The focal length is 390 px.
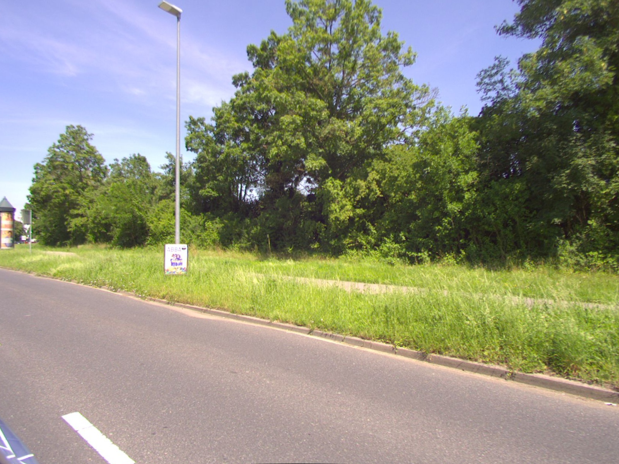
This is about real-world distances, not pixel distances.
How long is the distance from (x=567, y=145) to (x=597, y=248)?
3959 millimetres

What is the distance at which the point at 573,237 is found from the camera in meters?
15.5

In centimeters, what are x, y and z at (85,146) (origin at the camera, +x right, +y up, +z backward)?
(-3153, 1171, -5356)

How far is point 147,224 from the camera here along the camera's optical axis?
39.3m

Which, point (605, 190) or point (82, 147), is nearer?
point (605, 190)

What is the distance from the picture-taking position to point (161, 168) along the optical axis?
4476 centimetres

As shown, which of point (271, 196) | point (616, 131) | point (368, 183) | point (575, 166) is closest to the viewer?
point (575, 166)

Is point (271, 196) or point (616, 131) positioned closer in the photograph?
point (616, 131)

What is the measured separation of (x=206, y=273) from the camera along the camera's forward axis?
32.8 feet

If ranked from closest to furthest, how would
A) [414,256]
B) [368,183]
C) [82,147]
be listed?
[414,256] → [368,183] → [82,147]

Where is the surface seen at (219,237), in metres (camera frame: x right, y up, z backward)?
(-7.32, -0.43, -31.22)

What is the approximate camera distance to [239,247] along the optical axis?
2922cm

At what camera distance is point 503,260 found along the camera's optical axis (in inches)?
656

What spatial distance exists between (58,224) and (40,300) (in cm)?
5949

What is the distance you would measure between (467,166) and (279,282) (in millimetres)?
13933

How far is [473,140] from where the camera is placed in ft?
56.8

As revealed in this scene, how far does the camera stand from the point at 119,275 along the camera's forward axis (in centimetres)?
1180

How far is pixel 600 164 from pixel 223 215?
27001mm

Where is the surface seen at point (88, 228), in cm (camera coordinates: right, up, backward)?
(-2901, 46, -4991)

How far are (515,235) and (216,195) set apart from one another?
27493mm

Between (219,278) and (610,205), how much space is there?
48.2 feet

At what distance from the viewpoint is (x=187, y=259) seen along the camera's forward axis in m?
11.4

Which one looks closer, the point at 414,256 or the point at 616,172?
the point at 616,172
